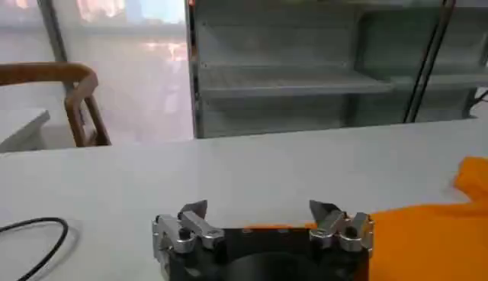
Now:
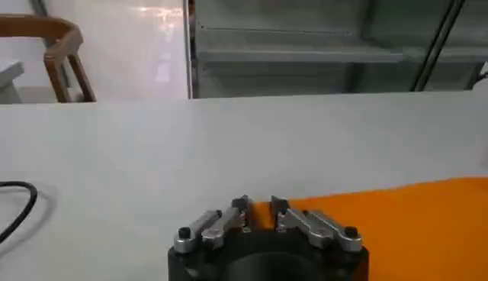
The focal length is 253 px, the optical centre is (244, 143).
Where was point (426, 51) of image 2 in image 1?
[414, 81]
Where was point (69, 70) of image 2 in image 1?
[84, 109]
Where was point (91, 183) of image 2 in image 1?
[109, 217]
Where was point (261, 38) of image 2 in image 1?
[260, 74]
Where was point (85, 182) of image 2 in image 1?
[104, 216]
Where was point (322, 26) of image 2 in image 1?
[317, 60]
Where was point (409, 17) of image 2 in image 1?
[397, 51]
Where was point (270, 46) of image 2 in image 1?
[268, 81]
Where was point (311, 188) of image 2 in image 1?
[292, 218]
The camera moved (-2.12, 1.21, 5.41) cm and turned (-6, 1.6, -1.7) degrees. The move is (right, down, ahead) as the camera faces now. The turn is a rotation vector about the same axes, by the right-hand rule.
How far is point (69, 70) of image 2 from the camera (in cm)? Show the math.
Same point in image 1: (84, 109)
Lens distortion: small
Corrected for the turn = (84, 109) rotated by (6, -1.6, 1.7) degrees = (72, 76)
Parallax in y = 76 - 70 = 6 px, too small to triangulate
Depth by eye ≈ 137.8 cm
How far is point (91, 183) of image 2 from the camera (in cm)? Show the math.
Same point in image 1: (109, 217)
Lens distortion: small
Corrected for the turn = (109, 217) rotated by (6, -1.6, 1.7) degrees = (101, 186)
Parallax in x = 101 - 91 = 10 px
Pixels from centre = 101 - 244 = -143 px
Depth = (focal length · move right - pixels from centre · move ahead) / parallax = (253 · (-2.12) - (-143) · 5.41) / 10 = (-536.36 - (-773.63)) / 10 = 237.27 / 10 = 23.7 cm
